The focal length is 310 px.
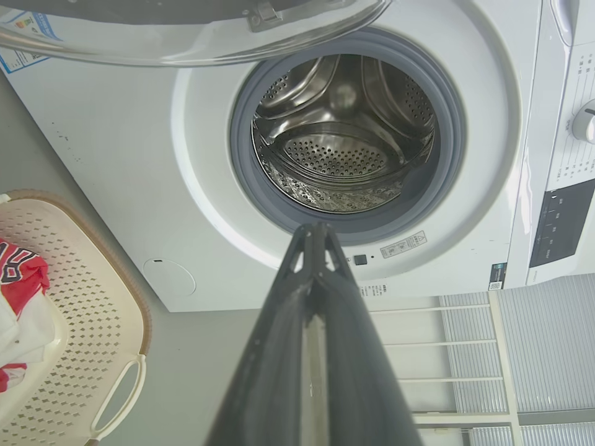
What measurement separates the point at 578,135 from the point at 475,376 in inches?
52.84

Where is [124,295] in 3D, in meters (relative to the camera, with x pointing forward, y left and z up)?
(0.486, 0.267, -0.113)

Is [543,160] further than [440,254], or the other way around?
[440,254]

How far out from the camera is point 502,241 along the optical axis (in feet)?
1.545

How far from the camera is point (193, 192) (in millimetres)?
508

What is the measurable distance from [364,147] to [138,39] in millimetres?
592

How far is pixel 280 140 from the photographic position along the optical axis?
2.783 feet

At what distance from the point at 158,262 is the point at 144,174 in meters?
0.200

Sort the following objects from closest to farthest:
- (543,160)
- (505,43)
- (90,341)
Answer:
(505,43)
(543,160)
(90,341)

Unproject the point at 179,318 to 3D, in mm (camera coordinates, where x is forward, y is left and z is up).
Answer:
(793, 298, -243)

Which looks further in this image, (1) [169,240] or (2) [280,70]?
(1) [169,240]

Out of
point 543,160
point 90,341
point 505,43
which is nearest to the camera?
point 505,43

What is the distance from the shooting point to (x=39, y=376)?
18.20 inches

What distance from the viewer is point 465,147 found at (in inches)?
16.12

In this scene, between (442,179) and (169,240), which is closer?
(442,179)

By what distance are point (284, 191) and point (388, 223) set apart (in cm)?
19.2

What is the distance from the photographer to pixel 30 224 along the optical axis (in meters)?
0.405

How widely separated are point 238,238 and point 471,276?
1.389 ft

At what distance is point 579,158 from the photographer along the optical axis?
39.1 cm

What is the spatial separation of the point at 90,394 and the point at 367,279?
1.519 ft

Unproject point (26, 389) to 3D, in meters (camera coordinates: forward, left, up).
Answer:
(0.442, 0.386, -0.238)

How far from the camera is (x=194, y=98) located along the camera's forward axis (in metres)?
0.438

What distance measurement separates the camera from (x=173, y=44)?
0.384 meters
